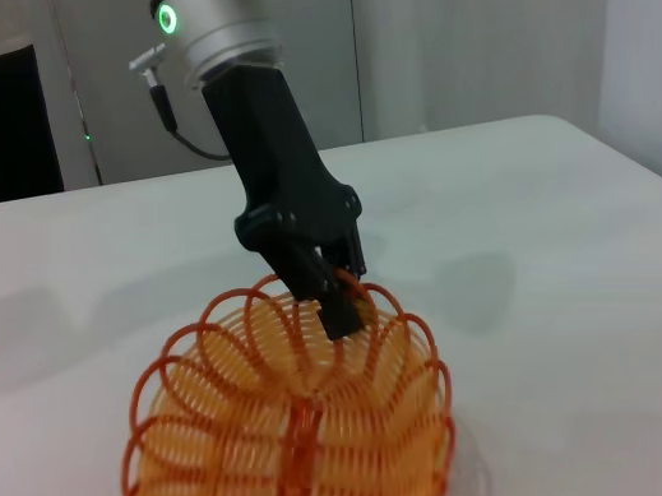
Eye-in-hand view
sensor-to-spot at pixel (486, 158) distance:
75.5 cm
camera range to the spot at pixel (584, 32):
100.7 cm
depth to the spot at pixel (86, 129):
194.2 cm
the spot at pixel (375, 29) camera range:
197.5 cm
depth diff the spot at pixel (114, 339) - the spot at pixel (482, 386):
7.1 cm
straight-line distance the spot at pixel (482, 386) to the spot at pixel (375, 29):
165.4 cm
